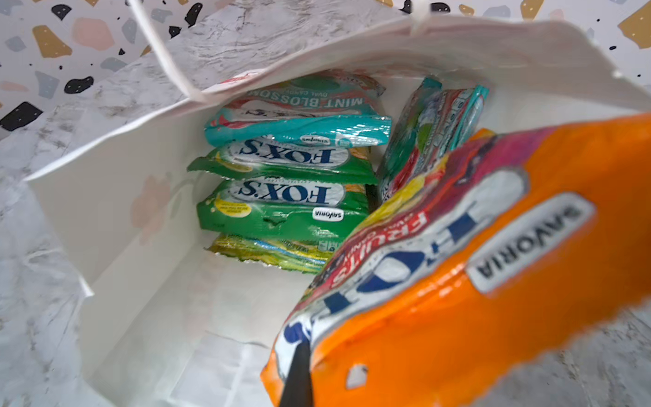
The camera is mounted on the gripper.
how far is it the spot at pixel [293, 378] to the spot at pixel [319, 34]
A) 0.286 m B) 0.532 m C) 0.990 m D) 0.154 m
B
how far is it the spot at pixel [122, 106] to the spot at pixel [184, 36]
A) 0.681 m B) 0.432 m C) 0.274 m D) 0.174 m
D
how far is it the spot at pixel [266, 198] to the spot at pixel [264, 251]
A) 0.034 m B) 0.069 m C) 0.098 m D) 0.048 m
D
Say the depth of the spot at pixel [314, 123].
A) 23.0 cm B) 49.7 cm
A
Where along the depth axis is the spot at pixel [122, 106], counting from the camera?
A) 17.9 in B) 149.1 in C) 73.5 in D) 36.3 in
A
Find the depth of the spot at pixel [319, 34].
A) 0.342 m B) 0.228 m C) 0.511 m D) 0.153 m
C
